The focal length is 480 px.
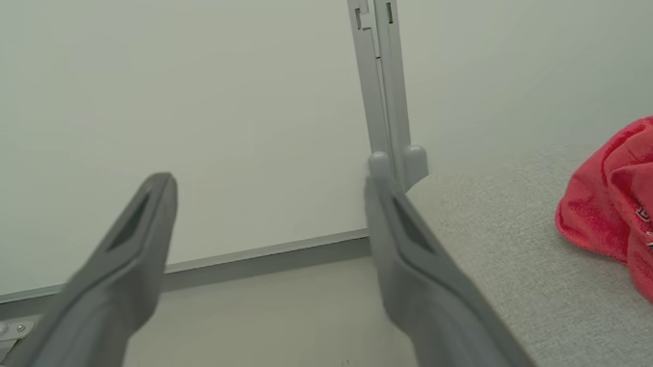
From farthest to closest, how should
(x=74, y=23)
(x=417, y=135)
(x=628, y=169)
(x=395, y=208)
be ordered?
(x=417, y=135) > (x=74, y=23) > (x=628, y=169) > (x=395, y=208)

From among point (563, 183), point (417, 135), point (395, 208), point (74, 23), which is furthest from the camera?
point (417, 135)

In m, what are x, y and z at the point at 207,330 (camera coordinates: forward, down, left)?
(0.888, 0.279, 0.224)

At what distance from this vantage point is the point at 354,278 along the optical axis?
0.954 meters

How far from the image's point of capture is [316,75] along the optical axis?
82.6 centimetres

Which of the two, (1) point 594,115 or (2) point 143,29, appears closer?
(2) point 143,29

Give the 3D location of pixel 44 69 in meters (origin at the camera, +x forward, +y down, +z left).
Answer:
(0.761, -0.201, 0.497)

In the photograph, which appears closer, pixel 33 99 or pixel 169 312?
pixel 33 99

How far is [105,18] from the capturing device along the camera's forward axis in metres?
0.740

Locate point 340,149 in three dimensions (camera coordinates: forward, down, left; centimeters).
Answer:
(88.9, -6.3, -2.4)

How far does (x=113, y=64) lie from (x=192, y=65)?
0.140m

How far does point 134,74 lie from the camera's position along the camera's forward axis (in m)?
0.786

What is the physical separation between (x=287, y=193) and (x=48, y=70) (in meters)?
0.494

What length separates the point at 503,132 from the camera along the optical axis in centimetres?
89.9

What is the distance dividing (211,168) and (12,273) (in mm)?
505

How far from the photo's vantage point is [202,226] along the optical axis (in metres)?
0.929

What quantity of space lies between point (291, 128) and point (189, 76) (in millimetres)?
207

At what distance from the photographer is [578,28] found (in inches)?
32.70

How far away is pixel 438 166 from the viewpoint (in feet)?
3.014

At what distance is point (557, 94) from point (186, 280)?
819 millimetres

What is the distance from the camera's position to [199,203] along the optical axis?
2.978 feet

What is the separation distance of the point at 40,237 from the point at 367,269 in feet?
2.188

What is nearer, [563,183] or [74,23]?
[563,183]
